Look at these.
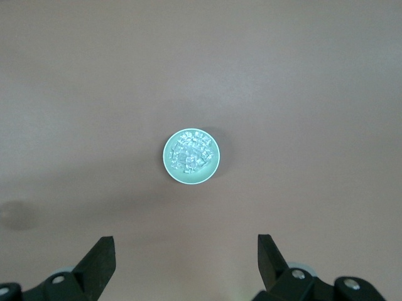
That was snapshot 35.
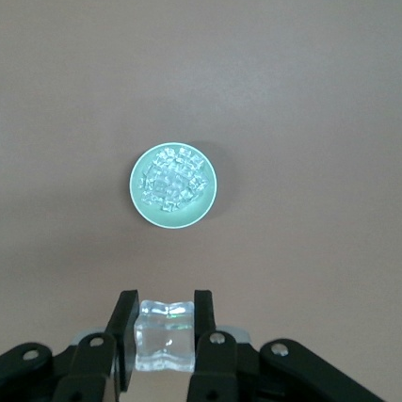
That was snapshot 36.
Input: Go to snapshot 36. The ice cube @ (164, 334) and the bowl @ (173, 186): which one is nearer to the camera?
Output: the ice cube
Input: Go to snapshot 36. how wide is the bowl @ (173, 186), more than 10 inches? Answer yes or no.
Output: no
